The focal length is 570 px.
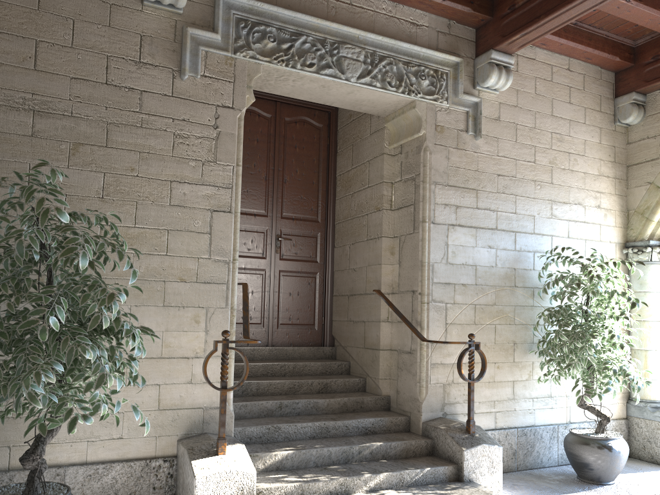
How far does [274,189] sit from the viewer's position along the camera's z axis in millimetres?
4632

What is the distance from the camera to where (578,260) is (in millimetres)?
4090

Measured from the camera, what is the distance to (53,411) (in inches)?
81.6

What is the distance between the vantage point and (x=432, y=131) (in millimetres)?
3902

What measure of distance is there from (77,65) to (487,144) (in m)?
2.71

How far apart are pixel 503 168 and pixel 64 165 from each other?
2.91m

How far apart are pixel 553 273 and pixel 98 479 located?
3224mm

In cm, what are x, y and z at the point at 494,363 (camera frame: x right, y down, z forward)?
(116, 63, 404)

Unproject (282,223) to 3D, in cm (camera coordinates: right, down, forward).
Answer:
(-39, -41, 466)

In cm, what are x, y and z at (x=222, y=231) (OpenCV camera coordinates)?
(-60, -24, 321)

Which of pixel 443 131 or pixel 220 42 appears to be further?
pixel 443 131

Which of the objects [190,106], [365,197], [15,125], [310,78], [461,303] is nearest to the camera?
[15,125]

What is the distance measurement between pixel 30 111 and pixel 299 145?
2.32 meters

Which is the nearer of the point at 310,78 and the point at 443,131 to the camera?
the point at 310,78

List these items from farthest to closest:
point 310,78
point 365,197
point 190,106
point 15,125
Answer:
point 365,197 → point 310,78 → point 190,106 → point 15,125

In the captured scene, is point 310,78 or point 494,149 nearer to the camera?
point 310,78

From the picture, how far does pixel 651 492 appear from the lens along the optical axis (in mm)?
3636

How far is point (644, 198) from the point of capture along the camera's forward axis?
15.2 feet

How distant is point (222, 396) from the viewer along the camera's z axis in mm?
2845

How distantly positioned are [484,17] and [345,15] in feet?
3.36

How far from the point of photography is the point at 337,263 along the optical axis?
4.76 m

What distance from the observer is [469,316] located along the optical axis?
3959 millimetres

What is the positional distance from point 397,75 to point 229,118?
1231 mm
